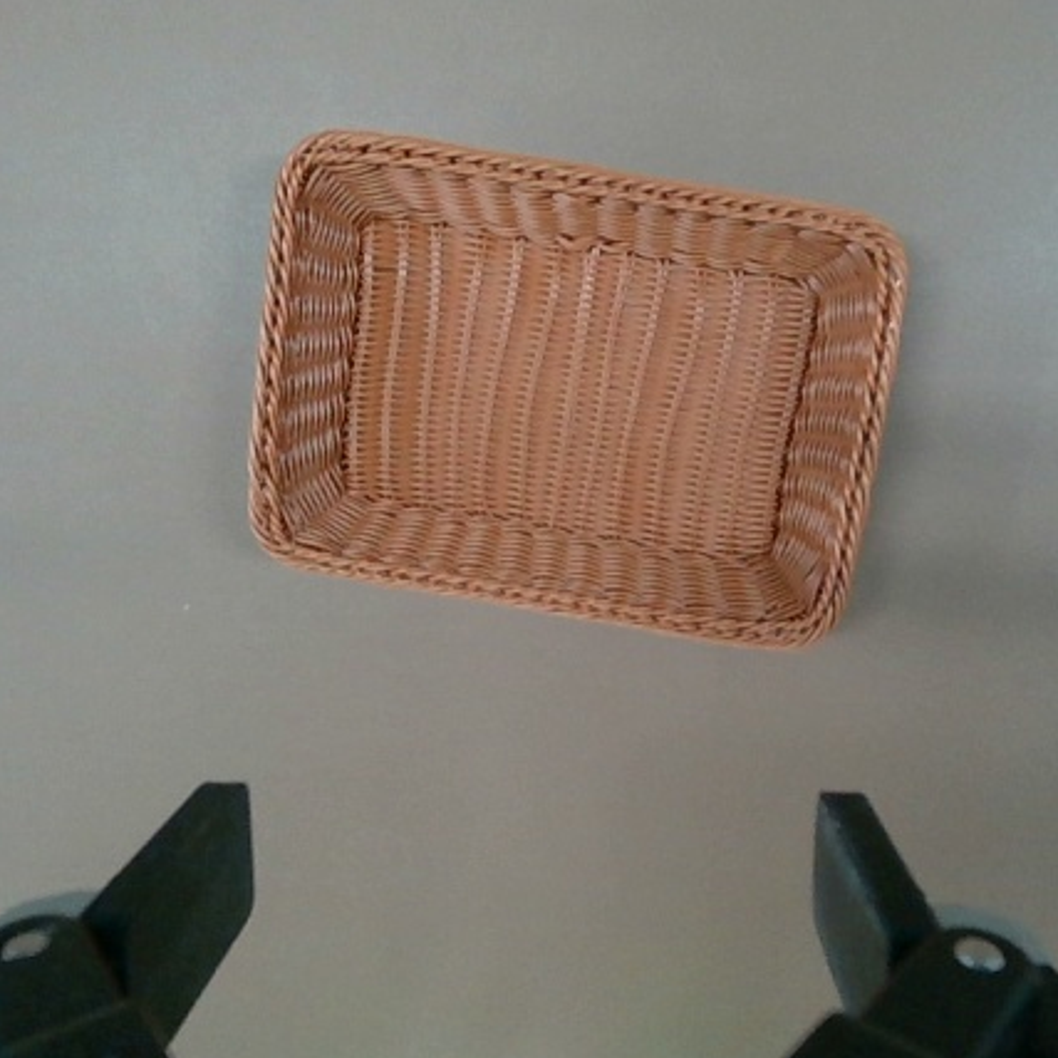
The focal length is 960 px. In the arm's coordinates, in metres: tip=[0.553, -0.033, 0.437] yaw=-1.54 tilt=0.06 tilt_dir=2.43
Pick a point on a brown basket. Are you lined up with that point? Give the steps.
Brown basket: pixel (578, 390)
Where the gripper would land: (608, 489)
Gap right in the image ≈ -0.017 m
Gap up in the image ≈ 0.062 m
Image right, in the arm's axes = (cos(yaw), sin(yaw)) = (cos(-1.54), sin(-1.54)) = (0.031, -1.000)
Image up, in the arm's axes = (-sin(yaw), cos(yaw)) = (1.000, 0.031)
Move = gap right × image right + gap up × image up = -0.017 × (0.031, -1.000) + 0.062 × (1.000, 0.031) = (0.061, 0.019) m
Target = tip + move = (0.553, -0.033) + (0.061, 0.019) = (0.614, -0.014) m
Length of the move = √(0.061² + 0.019²) = 0.064 m
Lined up (within 0.02 m)? 0.064 ≥ 0.02, so no
